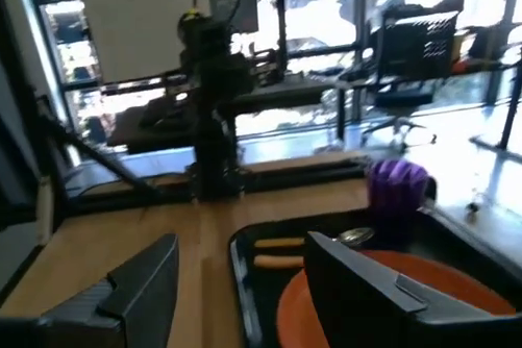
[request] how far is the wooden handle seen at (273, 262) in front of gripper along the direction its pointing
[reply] approx. 0.362 meters
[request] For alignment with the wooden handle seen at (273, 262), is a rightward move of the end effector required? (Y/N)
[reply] Y
